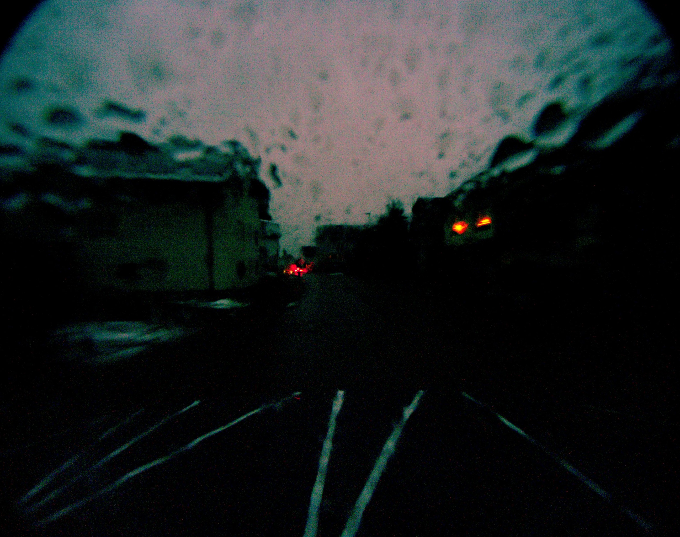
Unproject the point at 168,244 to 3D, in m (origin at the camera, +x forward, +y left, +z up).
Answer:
(12.13, 8.79, 1.36)

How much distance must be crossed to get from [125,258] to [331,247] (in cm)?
5834

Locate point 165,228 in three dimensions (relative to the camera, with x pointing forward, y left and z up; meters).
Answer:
(12.07, 8.89, 2.15)

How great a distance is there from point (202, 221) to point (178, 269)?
2798 mm

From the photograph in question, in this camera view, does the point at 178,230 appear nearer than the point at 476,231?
Yes

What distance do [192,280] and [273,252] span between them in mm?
20200

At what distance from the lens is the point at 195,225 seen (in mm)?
12270

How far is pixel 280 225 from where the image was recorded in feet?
121

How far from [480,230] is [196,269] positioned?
53.2 feet

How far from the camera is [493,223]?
525 inches

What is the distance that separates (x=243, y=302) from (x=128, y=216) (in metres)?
7.10

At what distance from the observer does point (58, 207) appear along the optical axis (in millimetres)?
11359

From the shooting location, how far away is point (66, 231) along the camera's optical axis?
37.5ft

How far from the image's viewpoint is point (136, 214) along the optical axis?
11.8 meters

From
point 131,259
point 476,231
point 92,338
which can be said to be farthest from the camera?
point 476,231

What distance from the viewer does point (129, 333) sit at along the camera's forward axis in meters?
6.19

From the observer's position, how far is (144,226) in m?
11.9

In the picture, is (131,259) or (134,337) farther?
(131,259)

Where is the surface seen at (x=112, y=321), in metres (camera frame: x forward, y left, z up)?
(7.54, 7.22, -1.60)

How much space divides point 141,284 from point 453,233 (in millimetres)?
19804

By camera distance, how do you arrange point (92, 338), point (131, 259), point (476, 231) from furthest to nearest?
point (476, 231) → point (131, 259) → point (92, 338)

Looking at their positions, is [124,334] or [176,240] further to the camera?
[176,240]

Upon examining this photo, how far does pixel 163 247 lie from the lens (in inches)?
476
